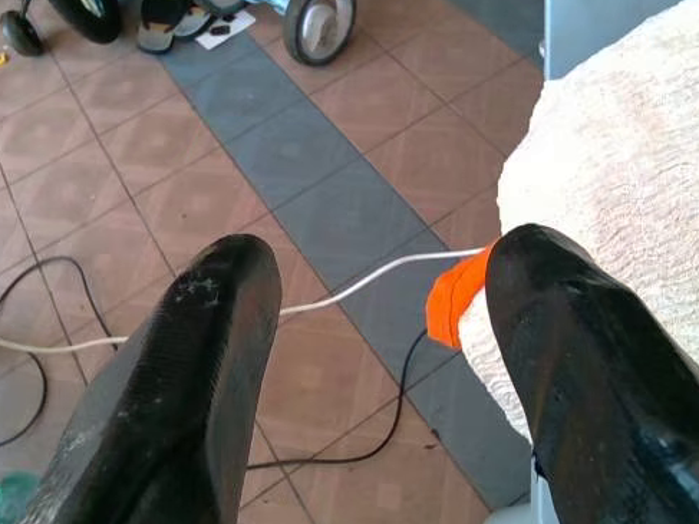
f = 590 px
> Can you tell how far pixel (x=589, y=171) is from the camera?
A: 5.7 inches B: 3.8 inches C: 12.8 inches D: 8.5 inches
D
> depth check: pixel (x=317, y=448) beyond pixel (x=181, y=155)?
A: No B: Yes
A
> Who's farther from the camera here, pixel (x=193, y=282) or pixel (x=68, y=16)?
A: pixel (x=68, y=16) B: pixel (x=193, y=282)
A
